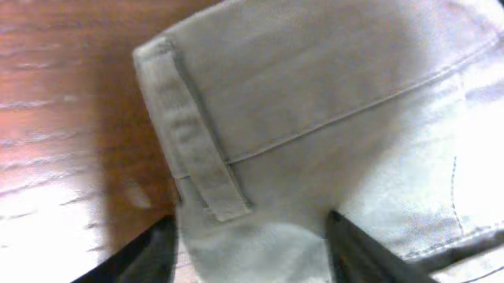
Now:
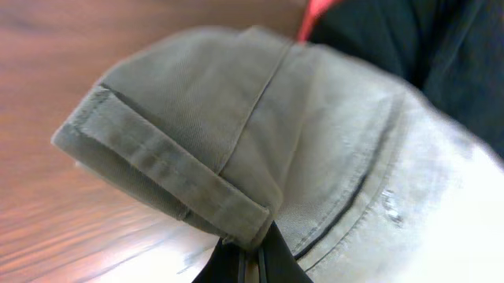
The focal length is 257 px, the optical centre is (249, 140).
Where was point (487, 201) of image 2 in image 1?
out of view
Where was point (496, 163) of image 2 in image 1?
out of view
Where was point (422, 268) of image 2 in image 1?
out of view
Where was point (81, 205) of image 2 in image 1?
out of view
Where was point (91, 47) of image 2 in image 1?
out of view
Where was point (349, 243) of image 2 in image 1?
out of view
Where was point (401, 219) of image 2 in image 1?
out of view
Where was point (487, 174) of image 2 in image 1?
out of view
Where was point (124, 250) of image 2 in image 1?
out of view
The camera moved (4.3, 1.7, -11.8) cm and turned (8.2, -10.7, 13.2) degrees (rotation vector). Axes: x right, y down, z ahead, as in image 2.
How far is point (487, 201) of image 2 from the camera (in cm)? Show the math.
Same point in image 1: out of view, so can't triangulate
Estimated depth ≈ 23.1 cm
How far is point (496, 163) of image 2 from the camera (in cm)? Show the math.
Same point in image 1: out of view, so can't triangulate
Estimated depth ≈ 23.0 cm
